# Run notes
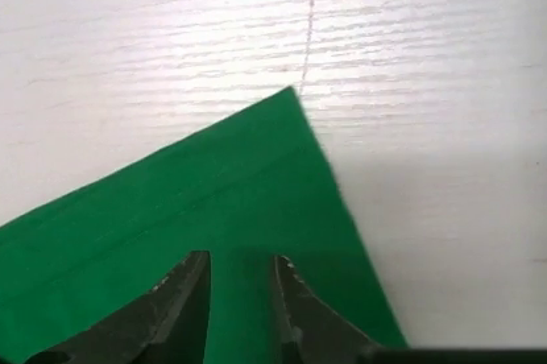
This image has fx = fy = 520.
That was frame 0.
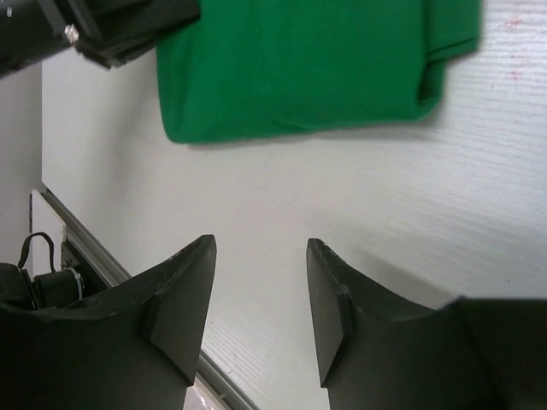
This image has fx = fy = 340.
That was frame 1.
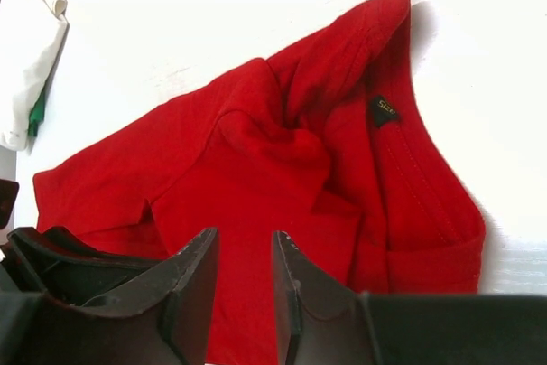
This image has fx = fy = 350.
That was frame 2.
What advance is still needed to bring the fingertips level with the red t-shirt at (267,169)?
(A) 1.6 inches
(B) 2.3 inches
B
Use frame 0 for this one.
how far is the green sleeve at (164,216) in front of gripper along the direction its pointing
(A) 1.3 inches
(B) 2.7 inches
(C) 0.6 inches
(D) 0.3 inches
A
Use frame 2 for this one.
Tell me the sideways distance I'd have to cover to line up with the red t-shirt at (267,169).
0.4 inches to the right
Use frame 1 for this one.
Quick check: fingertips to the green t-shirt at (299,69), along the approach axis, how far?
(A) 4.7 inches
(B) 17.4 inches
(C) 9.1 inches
A
